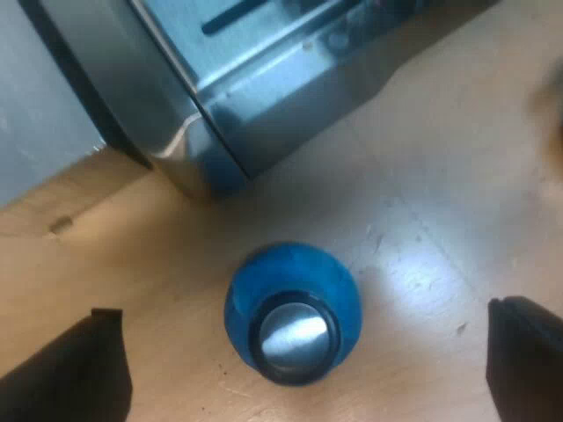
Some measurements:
The depth of point (x=312, y=135) is 20 cm.
Looking through the camera, point (x=318, y=170) is about 21 cm away.
The distance from the camera to point (x=378, y=78) is 19 cm.
